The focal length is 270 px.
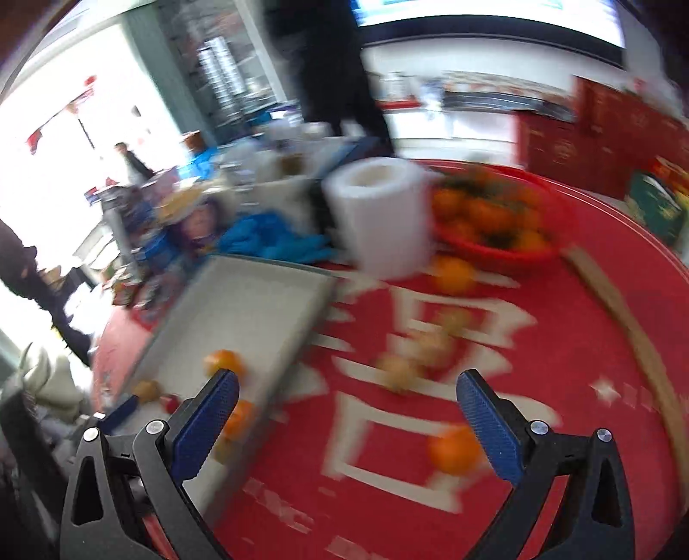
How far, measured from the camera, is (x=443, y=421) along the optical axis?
16.7 centimetres

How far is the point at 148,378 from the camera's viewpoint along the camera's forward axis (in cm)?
26.4

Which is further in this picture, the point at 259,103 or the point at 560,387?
the point at 259,103

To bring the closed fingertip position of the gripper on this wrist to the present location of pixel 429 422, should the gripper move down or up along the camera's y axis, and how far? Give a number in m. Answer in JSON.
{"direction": "down", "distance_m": 0.056}

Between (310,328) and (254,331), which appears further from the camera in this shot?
(254,331)

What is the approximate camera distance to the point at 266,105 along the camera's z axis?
1.618 meters

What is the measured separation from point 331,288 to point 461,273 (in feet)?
0.379

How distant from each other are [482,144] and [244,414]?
1.617 m

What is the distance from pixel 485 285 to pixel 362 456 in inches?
7.25

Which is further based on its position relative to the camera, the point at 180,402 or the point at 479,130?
the point at 479,130

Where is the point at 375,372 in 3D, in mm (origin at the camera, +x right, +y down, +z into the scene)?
(23, 63, 208)

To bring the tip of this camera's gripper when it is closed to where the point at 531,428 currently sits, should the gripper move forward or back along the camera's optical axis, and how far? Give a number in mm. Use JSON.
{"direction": "back", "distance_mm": 69}

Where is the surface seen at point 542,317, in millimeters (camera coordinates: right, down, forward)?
(173, 20, 189)

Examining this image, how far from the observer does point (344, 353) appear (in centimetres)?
22.8

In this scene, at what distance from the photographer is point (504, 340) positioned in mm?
190

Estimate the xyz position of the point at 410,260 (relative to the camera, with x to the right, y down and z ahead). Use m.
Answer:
(0.060, -0.032, 0.248)

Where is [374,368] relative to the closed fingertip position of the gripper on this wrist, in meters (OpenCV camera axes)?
(0.021, 0.024, 0.081)

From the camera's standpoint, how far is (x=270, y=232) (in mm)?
311

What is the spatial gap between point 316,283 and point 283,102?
1869mm

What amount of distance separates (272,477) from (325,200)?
26.4 cm

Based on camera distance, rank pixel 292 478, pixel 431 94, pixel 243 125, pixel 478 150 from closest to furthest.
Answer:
pixel 292 478 < pixel 431 94 < pixel 478 150 < pixel 243 125

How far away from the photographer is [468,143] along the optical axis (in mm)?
1231

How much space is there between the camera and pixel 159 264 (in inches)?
11.78

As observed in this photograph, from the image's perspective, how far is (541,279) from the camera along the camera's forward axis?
0.211 m

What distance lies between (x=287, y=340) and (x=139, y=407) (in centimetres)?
23.4

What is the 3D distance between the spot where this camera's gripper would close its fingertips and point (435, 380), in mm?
94

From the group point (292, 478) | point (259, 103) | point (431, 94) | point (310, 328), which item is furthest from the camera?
point (259, 103)
